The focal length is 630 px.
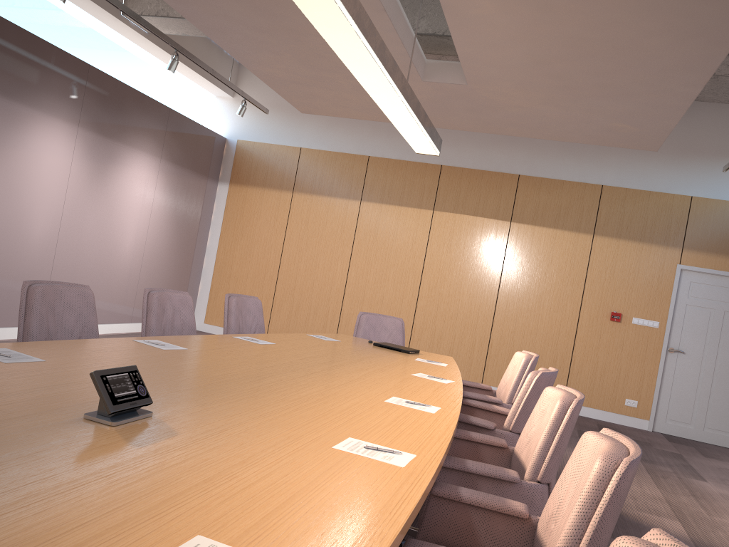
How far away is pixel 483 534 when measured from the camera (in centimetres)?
213

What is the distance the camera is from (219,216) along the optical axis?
9868mm

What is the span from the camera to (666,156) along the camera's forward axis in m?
8.16

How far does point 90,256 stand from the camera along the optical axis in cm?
744

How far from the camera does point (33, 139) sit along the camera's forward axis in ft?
20.9

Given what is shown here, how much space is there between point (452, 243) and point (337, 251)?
1.69 metres

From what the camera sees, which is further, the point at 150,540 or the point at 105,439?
the point at 105,439

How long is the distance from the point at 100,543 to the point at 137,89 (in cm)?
808

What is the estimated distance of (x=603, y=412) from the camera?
820cm

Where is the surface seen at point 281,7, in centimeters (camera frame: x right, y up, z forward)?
(-60, 193, 457)

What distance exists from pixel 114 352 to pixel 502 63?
3.59m

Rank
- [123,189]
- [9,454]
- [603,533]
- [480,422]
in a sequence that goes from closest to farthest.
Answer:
1. [9,454]
2. [603,533]
3. [480,422]
4. [123,189]

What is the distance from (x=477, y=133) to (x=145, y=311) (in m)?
6.01

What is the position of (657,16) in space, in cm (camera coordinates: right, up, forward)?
(172, 151, 371)

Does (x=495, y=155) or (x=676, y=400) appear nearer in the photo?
(x=676, y=400)

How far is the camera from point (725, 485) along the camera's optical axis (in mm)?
5758

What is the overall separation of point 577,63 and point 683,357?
195 inches

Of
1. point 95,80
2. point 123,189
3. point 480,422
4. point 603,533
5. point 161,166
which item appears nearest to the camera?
point 603,533

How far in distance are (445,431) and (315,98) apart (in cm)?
514

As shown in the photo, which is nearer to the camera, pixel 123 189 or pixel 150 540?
pixel 150 540

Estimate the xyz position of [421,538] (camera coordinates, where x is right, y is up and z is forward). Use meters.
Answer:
(0.20, -0.91, 2.18)

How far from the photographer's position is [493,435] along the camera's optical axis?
3433 millimetres

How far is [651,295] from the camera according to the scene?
319 inches
